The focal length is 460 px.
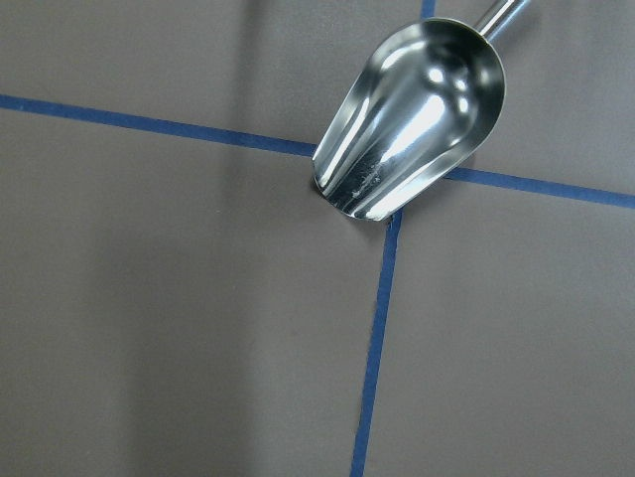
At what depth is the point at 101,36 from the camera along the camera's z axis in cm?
34.1

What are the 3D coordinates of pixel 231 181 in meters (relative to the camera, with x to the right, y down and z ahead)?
(-0.065, -0.042, 0.343)

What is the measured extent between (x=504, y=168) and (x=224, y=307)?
0.236 m

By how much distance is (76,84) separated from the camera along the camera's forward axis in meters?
0.340

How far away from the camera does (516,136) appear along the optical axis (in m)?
0.350

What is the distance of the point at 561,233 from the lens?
351mm

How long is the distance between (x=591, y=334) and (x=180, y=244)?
320 millimetres

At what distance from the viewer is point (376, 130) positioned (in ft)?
1.067

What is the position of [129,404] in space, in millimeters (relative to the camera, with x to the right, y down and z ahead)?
(-140, 124, 340)

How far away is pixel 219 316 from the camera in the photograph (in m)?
0.343

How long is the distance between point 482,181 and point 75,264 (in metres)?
0.311

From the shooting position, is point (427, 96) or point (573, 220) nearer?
point (427, 96)

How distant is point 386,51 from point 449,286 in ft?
0.578

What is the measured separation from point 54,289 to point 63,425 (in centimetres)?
10.1

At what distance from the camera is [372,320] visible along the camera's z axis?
0.346 metres

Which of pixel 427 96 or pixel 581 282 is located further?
pixel 581 282

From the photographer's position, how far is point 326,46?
0.346 metres

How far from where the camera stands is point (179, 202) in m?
0.342

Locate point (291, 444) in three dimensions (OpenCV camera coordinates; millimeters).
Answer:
(-21, 155, 344)

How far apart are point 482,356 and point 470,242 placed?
86 millimetres
